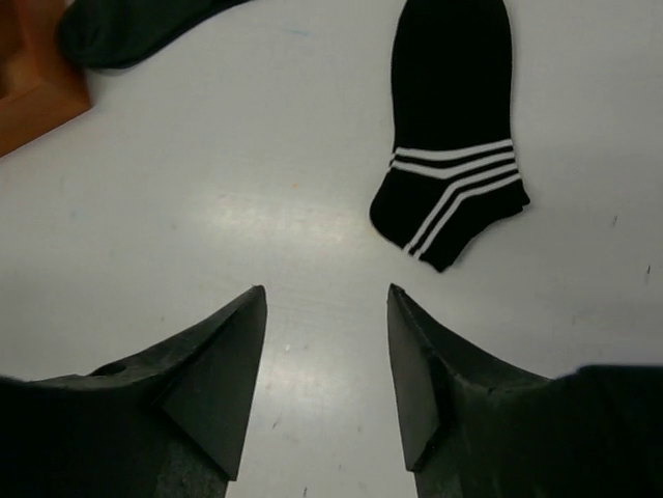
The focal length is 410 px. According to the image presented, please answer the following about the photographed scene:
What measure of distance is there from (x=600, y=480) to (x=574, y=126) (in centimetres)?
28.5

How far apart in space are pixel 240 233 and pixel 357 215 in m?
0.094

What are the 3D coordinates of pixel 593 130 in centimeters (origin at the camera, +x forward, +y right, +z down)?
(26.2, 16.4, -7.6)

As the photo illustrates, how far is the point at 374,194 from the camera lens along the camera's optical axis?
0.294 m

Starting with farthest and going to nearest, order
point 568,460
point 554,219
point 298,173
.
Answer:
point 298,173 > point 554,219 > point 568,460

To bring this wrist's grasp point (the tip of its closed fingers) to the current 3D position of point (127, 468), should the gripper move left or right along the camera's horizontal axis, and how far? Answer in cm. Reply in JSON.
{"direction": "left", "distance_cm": 2.6}

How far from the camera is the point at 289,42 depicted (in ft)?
1.049

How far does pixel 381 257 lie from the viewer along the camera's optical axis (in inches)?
11.39

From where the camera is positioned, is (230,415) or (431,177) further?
(431,177)

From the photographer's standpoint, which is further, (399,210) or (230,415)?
(399,210)

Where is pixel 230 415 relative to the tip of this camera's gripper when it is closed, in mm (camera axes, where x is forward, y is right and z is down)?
(-47, -22, 24)

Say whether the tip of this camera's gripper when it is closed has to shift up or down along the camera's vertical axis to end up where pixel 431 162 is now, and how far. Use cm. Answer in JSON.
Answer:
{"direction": "up", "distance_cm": 7.7}

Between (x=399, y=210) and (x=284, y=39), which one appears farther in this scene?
(x=284, y=39)

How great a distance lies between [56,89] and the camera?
326 mm

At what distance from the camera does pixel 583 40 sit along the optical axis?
26.7 centimetres

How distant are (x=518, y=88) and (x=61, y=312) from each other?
41.1 centimetres

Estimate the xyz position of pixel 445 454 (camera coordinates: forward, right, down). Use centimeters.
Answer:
(6.5, 1.7, 3.3)

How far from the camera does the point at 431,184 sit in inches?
11.12

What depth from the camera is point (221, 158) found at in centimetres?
32.7

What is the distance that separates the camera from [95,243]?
13.85 inches

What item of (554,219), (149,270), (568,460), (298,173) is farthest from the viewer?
(149,270)

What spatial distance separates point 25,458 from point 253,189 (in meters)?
0.286

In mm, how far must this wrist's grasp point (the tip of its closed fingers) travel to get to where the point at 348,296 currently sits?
145

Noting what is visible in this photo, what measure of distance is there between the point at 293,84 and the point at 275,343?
19.9 centimetres

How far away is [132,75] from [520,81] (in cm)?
31.9

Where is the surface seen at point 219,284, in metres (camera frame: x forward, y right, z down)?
(0.319, -0.095, 0.030)

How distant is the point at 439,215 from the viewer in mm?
279
